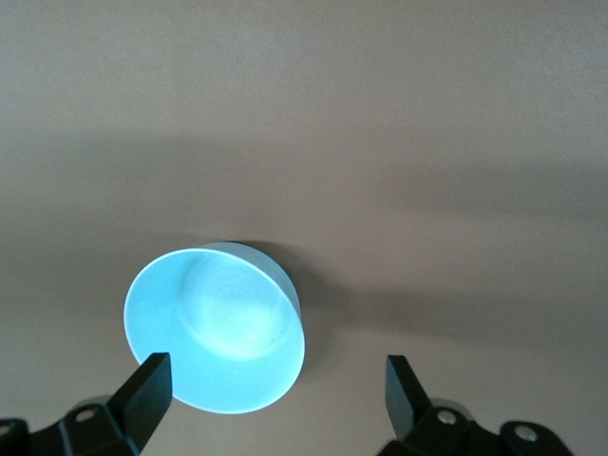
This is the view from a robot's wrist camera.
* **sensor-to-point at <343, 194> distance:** 23 centimetres
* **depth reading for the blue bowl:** 28 centimetres
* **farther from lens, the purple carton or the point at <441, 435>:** purple carton not visible
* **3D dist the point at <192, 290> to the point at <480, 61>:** 24 centimetres
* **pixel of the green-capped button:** not in view
